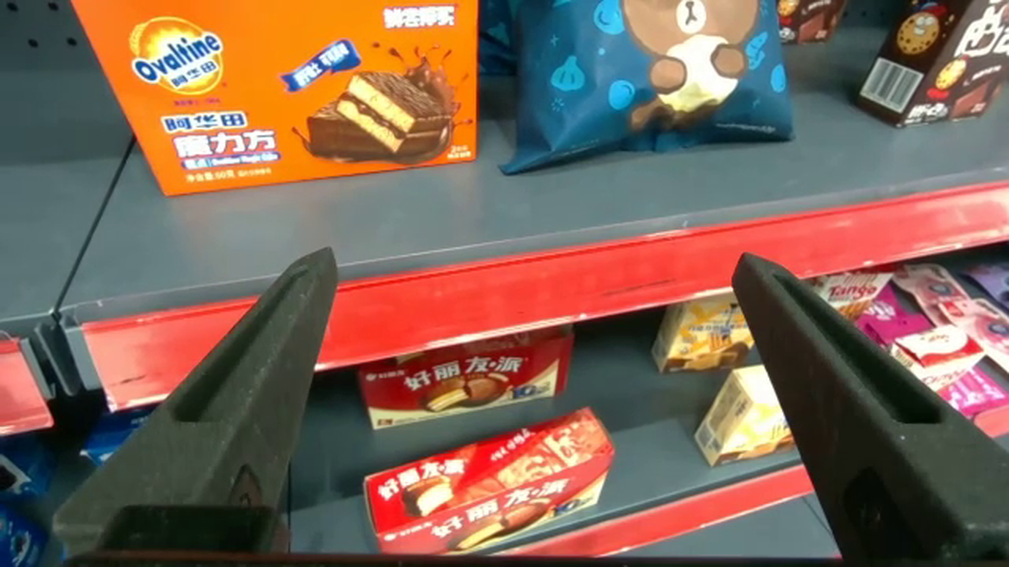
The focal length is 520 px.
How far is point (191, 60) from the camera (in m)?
0.245
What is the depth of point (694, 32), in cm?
28.4
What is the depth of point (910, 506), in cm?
6.7
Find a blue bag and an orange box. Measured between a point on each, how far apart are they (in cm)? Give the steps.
Blue bag: pixel (653, 73), depth ~ 28.4 cm
Orange box: pixel (300, 88), depth ~ 26.4 cm
Offset across the image ~ 18.8 cm
Depth offset = 28.4 - 26.4 = 2.0 cm
Total distance = sqrt(offset across the image**2 + depth offset**2) = sqrt(18.8**2 + 2.0**2) = 18.9 cm
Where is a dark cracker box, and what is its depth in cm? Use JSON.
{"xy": [940, 68], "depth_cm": 35.1}
